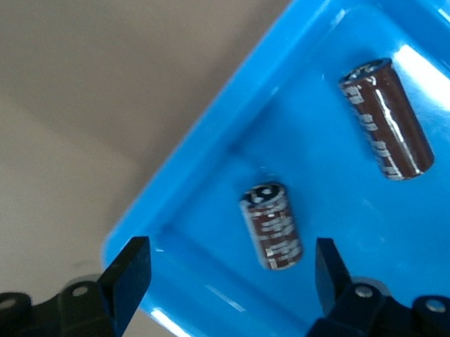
Query: OK, so which way does the short capacitor at pixel [272, 224] need to be slid to line up with the gripper, left or right in this view?
Result: Left.
Query: left or right: which way must the longer capacitor at pixel [386, 119] shift to be centred horizontally in the frame?
Result: Left.
Query: Which way in the image, up or down, should the robot move the longer capacitor at pixel [386, 119] to put it at the short capacitor at pixel [272, 224]?
Result: Down.
Query: Advancing 2 cm: do the gripper fingertips stop short of the short capacitor at pixel [272, 224]?
Result: Yes.
